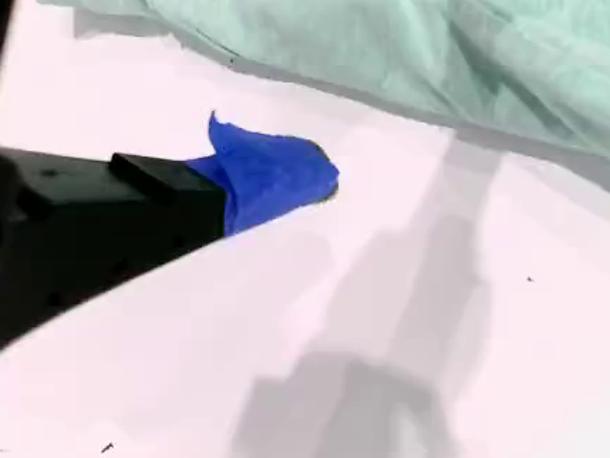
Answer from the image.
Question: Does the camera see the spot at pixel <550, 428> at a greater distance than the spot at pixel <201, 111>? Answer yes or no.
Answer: No

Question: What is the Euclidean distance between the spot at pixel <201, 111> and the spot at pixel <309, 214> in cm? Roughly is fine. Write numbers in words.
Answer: Six centimetres

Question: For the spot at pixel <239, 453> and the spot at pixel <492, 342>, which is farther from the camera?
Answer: The spot at pixel <239, 453>

